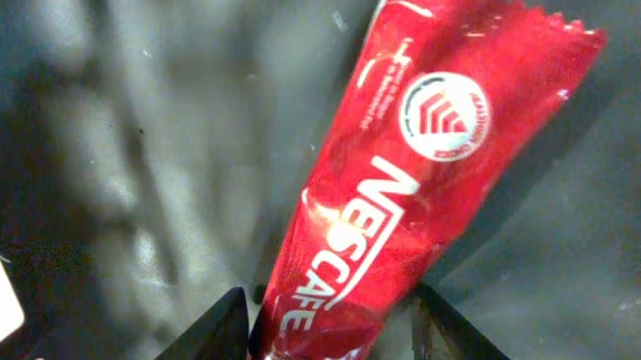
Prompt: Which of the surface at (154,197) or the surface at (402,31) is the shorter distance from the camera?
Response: surface at (402,31)

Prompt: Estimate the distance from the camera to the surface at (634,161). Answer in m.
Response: 0.075

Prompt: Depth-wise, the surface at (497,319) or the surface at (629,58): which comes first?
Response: surface at (629,58)

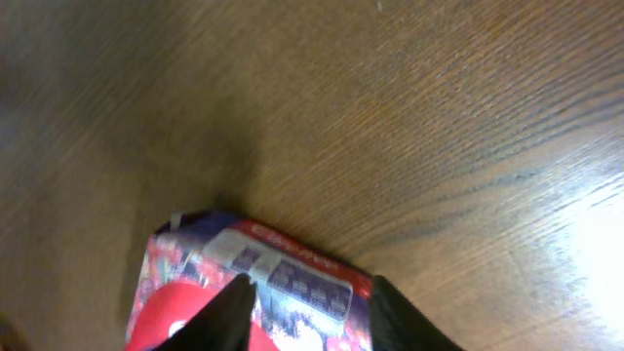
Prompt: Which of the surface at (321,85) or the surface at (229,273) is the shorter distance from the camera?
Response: surface at (229,273)

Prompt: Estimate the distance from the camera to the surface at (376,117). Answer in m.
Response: 0.171

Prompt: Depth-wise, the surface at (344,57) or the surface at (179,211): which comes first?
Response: surface at (344,57)

